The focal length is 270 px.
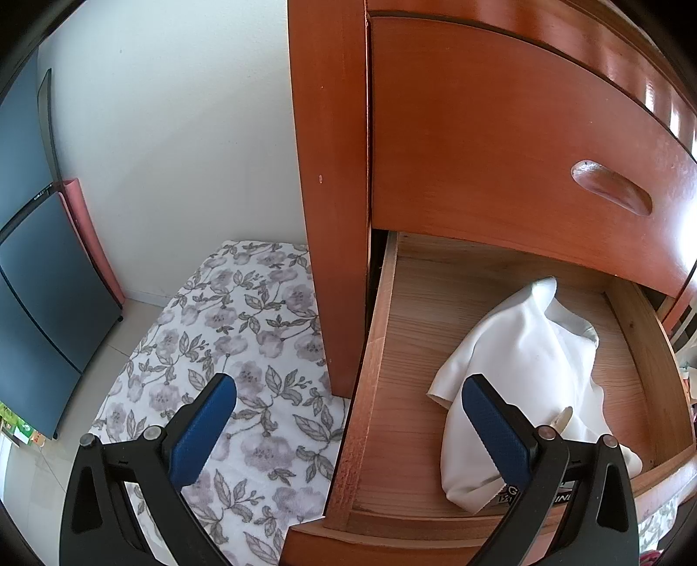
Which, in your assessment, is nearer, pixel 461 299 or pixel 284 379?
pixel 461 299

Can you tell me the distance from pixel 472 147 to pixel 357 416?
0.545 feet

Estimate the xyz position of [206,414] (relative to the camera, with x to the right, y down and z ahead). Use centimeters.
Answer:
(-5.0, 4.1, 7.8)

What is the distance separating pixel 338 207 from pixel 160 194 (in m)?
0.798

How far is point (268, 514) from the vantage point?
0.810 feet

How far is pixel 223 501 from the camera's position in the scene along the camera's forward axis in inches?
9.93

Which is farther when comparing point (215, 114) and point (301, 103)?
point (215, 114)

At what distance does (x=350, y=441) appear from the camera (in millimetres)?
117

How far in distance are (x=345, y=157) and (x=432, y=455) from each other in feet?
0.683

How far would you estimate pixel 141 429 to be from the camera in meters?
0.313

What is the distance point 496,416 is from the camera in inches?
2.95

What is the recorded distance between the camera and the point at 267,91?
0.415m

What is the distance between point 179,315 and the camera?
498 millimetres

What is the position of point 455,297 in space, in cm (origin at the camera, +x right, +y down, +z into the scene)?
(11.6, 0.0, 27.2)

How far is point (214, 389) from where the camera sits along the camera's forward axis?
89 millimetres

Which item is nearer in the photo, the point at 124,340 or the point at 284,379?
the point at 284,379

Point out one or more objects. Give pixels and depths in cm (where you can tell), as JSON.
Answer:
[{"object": "dark panel", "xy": [39, 283]}, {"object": "wooden drawer", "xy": [375, 370], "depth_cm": 14.8}, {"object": "floral mat", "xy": [244, 348], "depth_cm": 43.9}, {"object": "white garment", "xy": [523, 362], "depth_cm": 14.5}]

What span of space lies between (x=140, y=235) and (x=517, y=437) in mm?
1169
